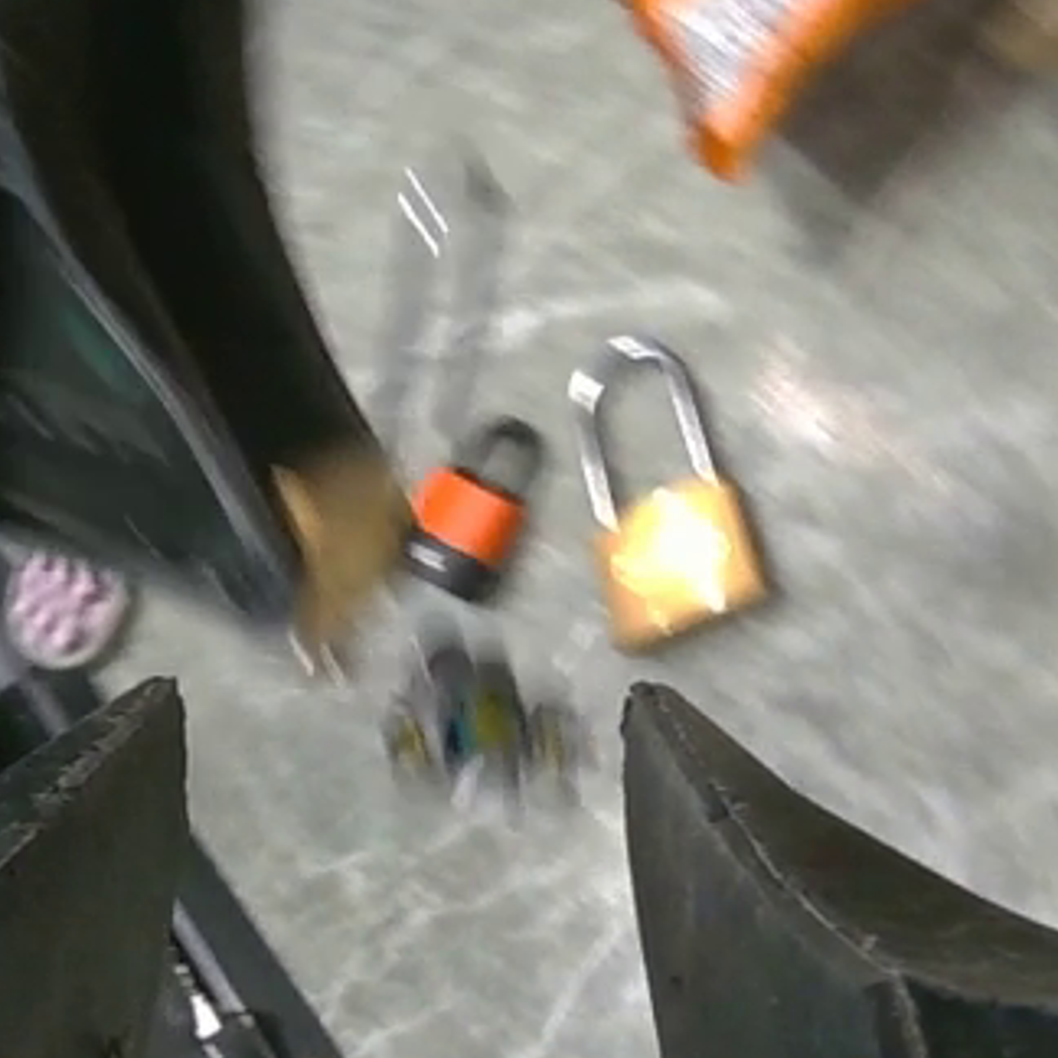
Q: Sweeping across the image from its left edge, which of the brass padlock near [680, 566] or the orange padlock near [465, 511] would the gripper draw level with first?
A: the orange padlock
Q: Suppose I rotate this shot 90° counterclockwise to make it portrait. Will the orange padlock near [465, 511] sit lower or higher in the frame than the brass padlock near [680, 566]?
A: lower
